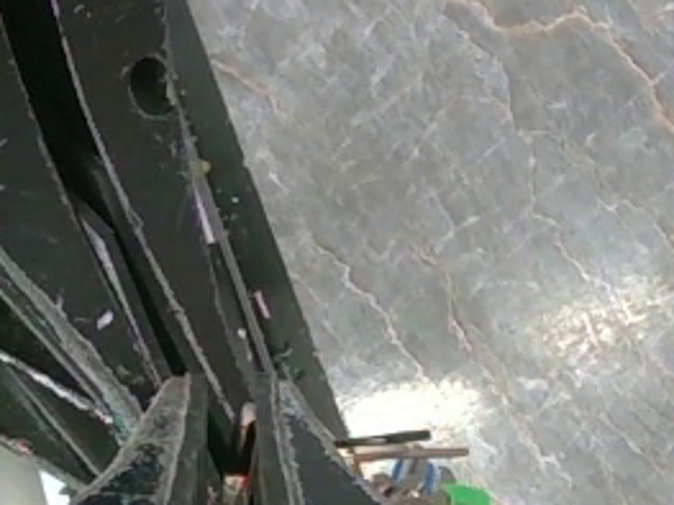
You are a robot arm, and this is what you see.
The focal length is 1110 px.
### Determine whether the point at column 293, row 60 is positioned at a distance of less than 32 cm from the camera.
No.

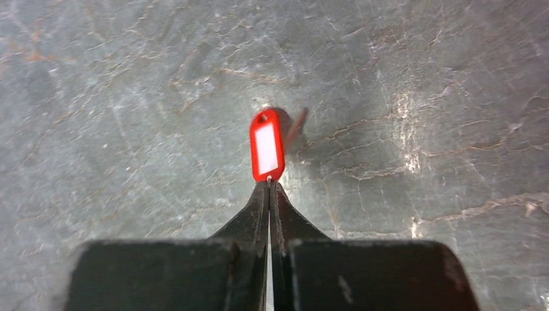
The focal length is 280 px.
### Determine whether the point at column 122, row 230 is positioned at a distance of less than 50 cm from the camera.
Yes.

